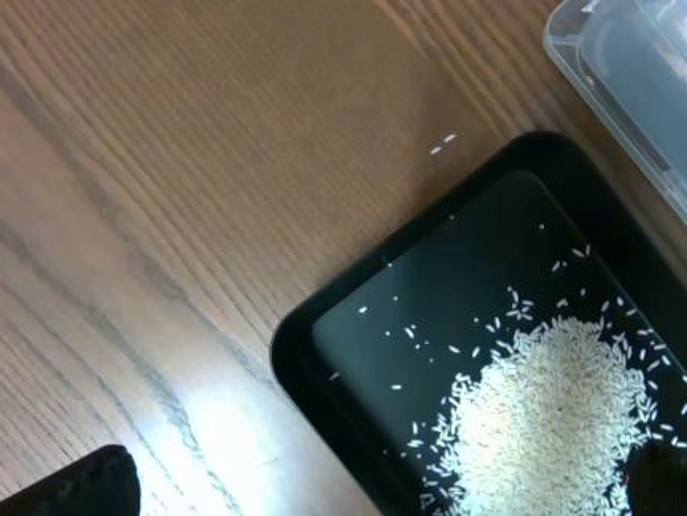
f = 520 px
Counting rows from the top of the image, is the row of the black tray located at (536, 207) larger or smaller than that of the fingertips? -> Smaller.
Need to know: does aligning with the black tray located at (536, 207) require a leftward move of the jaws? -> Nope.
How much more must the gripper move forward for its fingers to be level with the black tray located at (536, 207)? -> 210 mm.
